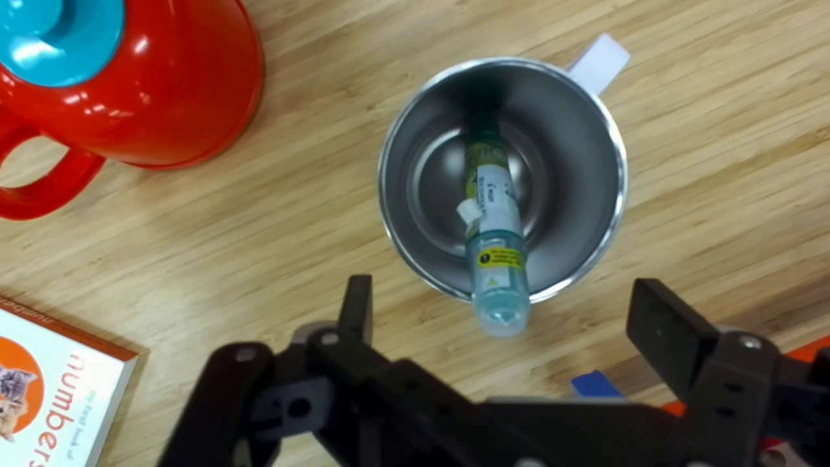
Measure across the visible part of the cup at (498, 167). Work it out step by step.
Physical span ≈ 8.5 cm
Edges: (379, 167), (626, 169)
Apparent span = sqrt((626 - 379)^2 + (169 - 167)^2) = 247 px
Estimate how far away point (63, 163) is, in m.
0.235
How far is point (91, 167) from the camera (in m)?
0.239
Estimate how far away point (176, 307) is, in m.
0.274
